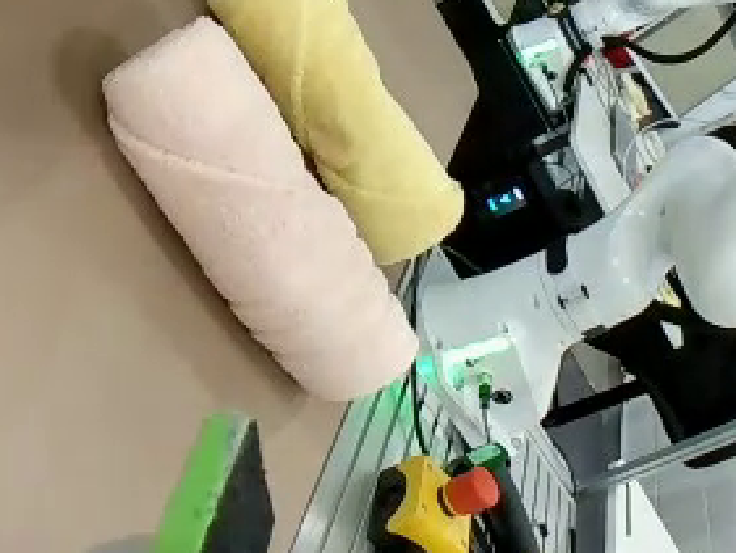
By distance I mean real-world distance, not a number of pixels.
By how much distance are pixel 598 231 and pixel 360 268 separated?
56.6 cm

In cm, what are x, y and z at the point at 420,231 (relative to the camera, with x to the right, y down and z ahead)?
(3.5, -3.0, 63.9)

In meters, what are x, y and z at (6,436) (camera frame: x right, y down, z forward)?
(-0.139, 0.063, 0.346)

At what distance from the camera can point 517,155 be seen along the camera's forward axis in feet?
7.202

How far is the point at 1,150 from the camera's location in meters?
0.397

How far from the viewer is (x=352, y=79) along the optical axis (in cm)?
60.0

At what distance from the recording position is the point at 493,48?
2.002 m

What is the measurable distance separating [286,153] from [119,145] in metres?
0.088

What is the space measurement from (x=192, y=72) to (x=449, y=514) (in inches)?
19.33

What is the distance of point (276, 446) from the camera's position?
49.5 centimetres

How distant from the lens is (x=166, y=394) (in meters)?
0.438

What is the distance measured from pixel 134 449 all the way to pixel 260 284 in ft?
0.365

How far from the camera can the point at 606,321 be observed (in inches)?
39.58

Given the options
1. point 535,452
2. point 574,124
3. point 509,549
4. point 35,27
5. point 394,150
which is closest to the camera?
point 35,27

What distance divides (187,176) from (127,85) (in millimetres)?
54

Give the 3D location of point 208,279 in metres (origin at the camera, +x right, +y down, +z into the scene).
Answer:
(-0.085, 0.002, 0.502)

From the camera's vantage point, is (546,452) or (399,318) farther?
(546,452)

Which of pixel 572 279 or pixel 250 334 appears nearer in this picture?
pixel 250 334

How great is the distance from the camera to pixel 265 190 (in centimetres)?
45.8

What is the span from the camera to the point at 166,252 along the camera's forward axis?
47.8 centimetres

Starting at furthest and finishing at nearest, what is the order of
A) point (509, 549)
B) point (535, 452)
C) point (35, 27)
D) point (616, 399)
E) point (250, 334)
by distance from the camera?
point (616, 399) → point (535, 452) → point (509, 549) → point (250, 334) → point (35, 27)

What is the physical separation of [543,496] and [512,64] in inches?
43.61

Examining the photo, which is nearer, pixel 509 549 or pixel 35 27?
pixel 35 27
